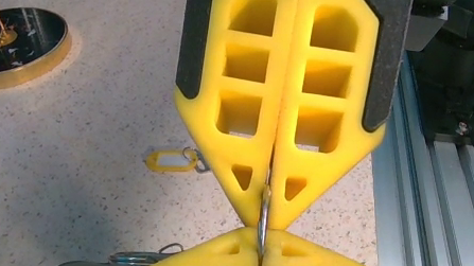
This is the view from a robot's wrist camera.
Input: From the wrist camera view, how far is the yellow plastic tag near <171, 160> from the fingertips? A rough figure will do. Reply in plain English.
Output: Something like 0.31 m.
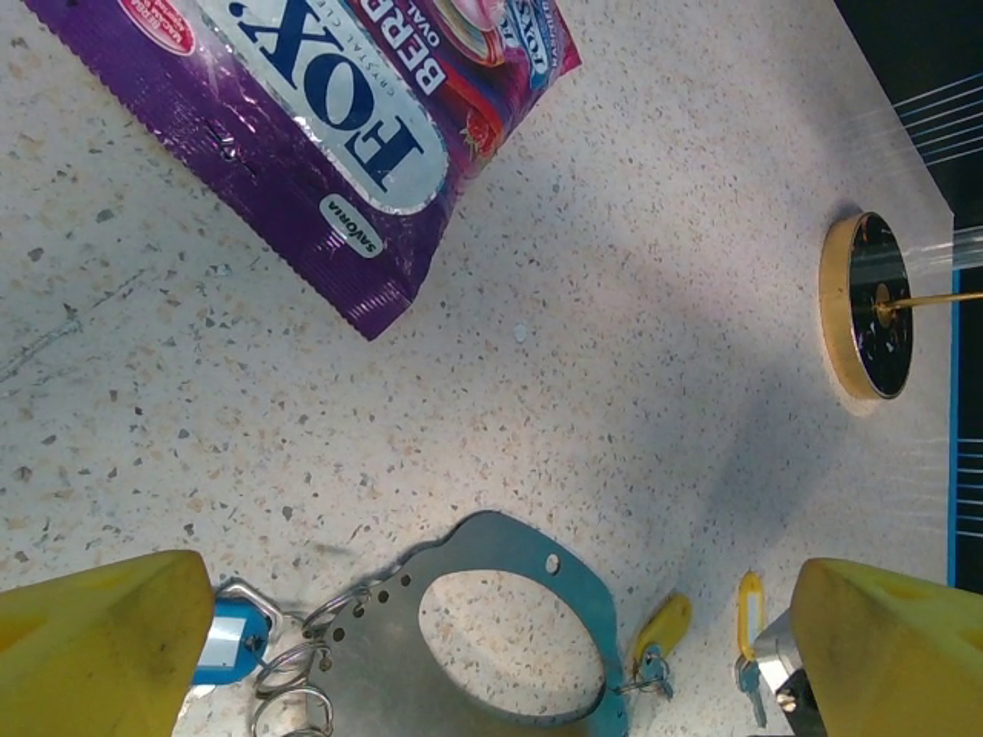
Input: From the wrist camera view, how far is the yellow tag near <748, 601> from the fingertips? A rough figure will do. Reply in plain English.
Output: Something like 0.32 m.
